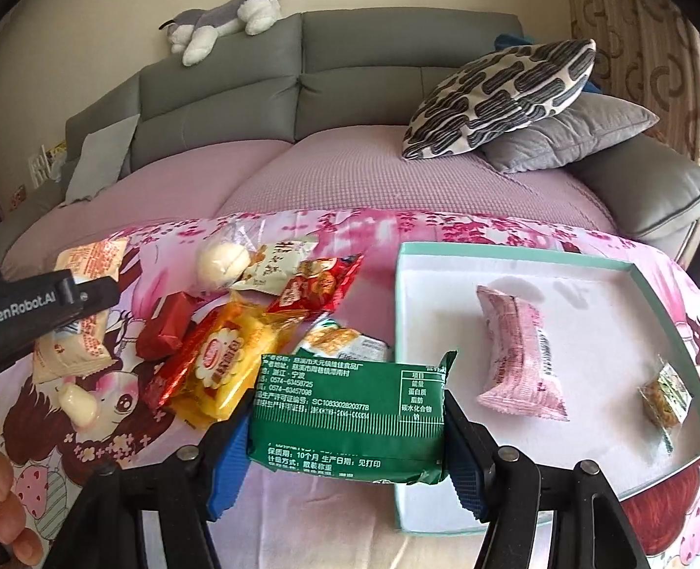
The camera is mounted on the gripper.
Prompt: Please report the distance between the lens and the point at (317, 390).
Response: 9.5 cm

Prompt: Range to the point at (448, 129)?
Response: 45.4 cm

Prompt: Where along the depth axis is the point at (354, 80), counting from the camera?
Response: 79.1 cm

Prompt: How long would a straight line from the point at (317, 390) to the point at (250, 560) be?
Response: 12.8 cm

Prompt: I want to know how far the point at (195, 88) is from the camera.
Response: 86.5 cm

Prompt: Along the viewing direction, how far away is the point at (250, 560)?
Response: 10.9 cm

